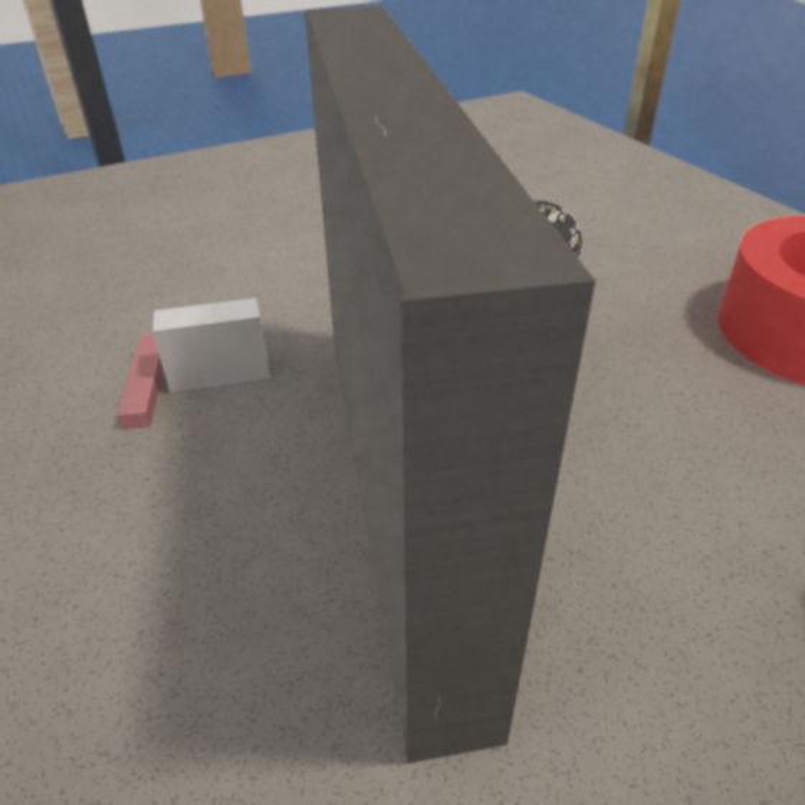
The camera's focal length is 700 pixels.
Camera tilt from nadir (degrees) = 50
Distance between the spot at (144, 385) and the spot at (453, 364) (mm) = 280
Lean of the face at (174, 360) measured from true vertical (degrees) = 0
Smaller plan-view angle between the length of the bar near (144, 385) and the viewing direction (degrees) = 7
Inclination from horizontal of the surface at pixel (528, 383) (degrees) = 90
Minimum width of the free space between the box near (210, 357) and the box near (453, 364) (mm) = 37
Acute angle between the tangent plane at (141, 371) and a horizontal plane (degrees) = 0
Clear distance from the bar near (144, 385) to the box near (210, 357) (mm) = 5
